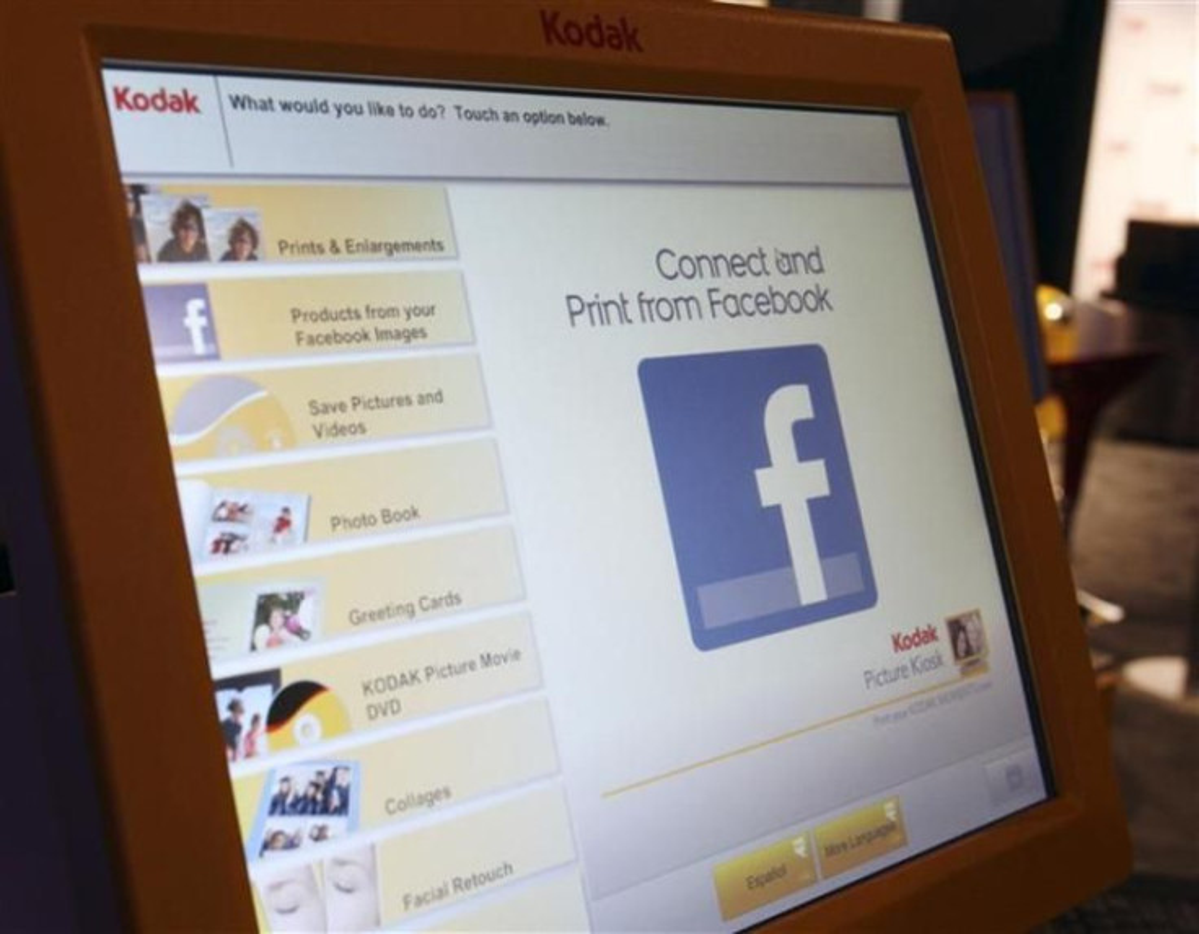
Question: Pixel (202, 33) is it farther from camera than pixel (805, 458)? Yes or no?
Answer: no

Question: Find the depth of the computer monitor screen at (572, 499).
Answer: Depth: 73.8 cm.

Question: What is the depth value of pixel (771, 370)?
Answer: It's about 80.4 cm away.

Question: At what distance from the camera does pixel (790, 416) appear?
Answer: That's 80.4 cm.

Question: Find the real distance, not the image one, between the computer monitor screen at (572, 499) and pixel (805, 458).
Answer: My estimate is 11.2 cm.

Question: Let me check the distance from pixel (771, 370) to pixel (202, 33).
Answer: 25.3 cm

